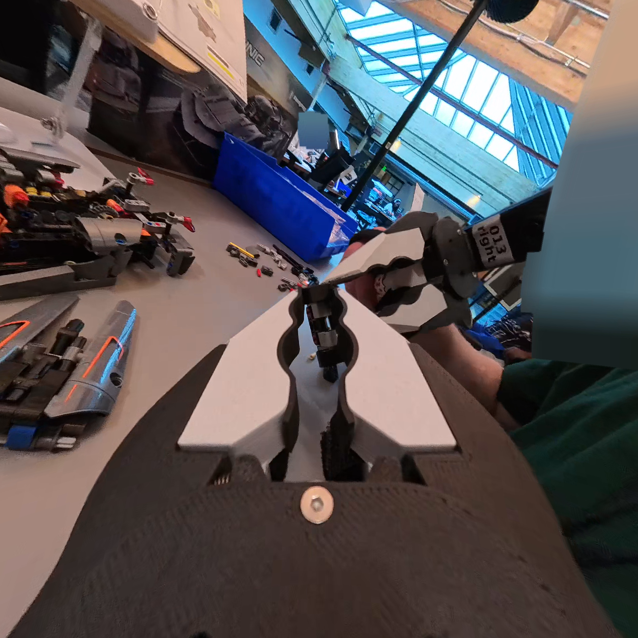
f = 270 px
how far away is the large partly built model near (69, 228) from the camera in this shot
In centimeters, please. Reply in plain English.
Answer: The distance between the lens and the large partly built model near (69, 228) is 19.6 centimetres.
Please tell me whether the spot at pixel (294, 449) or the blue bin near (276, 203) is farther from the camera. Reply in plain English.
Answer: Of the spot at pixel (294, 449) and the blue bin near (276, 203), the more remote from the camera is the blue bin near (276, 203).
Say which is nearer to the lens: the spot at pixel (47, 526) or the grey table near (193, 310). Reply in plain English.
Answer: Of the spot at pixel (47, 526) and the grey table near (193, 310), the one in front from the camera's view is the spot at pixel (47, 526).
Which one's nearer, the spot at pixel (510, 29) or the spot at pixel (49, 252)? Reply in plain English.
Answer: Comparing the spot at pixel (510, 29) and the spot at pixel (49, 252), the smaller distance from the camera belongs to the spot at pixel (49, 252).
